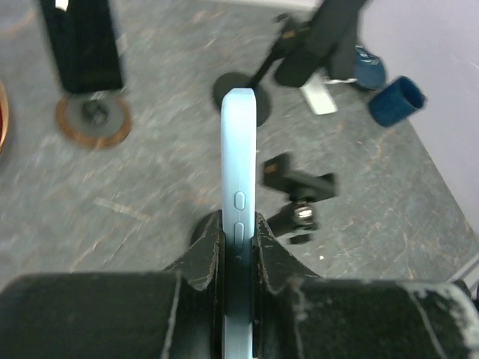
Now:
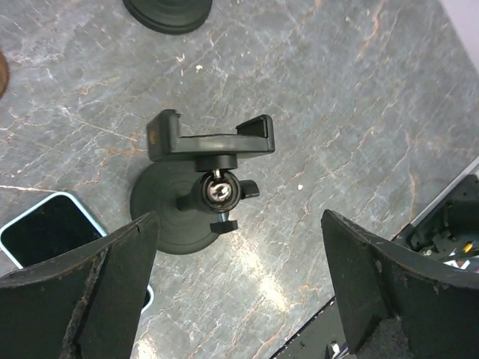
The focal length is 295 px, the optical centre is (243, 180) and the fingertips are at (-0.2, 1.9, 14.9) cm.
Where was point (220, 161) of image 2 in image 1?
[306, 191]
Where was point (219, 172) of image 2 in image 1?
[304, 199]
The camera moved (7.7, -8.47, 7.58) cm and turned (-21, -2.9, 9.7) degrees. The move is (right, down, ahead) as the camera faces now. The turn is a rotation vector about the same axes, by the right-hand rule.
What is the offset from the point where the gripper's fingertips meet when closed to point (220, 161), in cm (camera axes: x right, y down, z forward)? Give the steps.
Match in image 1: (306, 191)
Lens distortion: small
Without the rotation = (306, 191) rotated by (21, 2.9, -9.7) degrees = (318, 66)
Parallax in x = 318 − 220 = 98 px
Pixels from centre = 318 − 243 = 75 px
Depth = (focal length × move right − pixels from centre × move ahead) ÷ parallax = (295 × 7.7 − 75 × 7.58) ÷ 98 = (2271.5 − 568.5) ÷ 98 = 1703 ÷ 98 = 17.4 cm
Right of the camera = (x − centre x) × depth ÷ focal length = (220 − 243) × 17.4 ÷ 295 = -1.4 cm
Down from the camera = (y − centre y) × depth ÷ focal length = (161 − 180) × 17.4 ÷ 295 = -1.1 cm
From the fingertips = (right, down, depth) − fingertips = (-1.4, -1.1, 17.4) − (-0.2, 1.9, 14.9) = (-1.2, -3.0, 2.5) cm
Between the fingers? no
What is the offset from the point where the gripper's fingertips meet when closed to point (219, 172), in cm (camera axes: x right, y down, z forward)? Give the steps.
Match in image 1: (304, 199)
Lens distortion: small
Without the rotation = (304, 199) rotated by (21, 2.9, -9.7) degrees = (316, 75)
Parallax in x = 316 − 219 = 97 px
Pixels from centre = 316 − 243 = 73 px
Depth = (focal length × move right − pixels from centre × move ahead) ÷ parallax = (295 × 7.7 − 73 × 7.58) ÷ 97 = (2271.5 − 553.34) ÷ 97 = 1718.16 ÷ 97 = 17.7 cm
Right of the camera = (x − centre x) × depth ÷ focal length = (219 − 243) × 17.7 ÷ 295 = -1.4 cm
Down from the camera = (y − centre y) × depth ÷ focal length = (172 − 180) × 17.7 ÷ 295 = -0.5 cm
From the fingertips = (right, down, depth) − fingertips = (-1.4, -0.5, 17.7) − (-0.2, 1.9, 14.9) = (-1.2, -2.4, 2.8) cm
Between the fingers? no
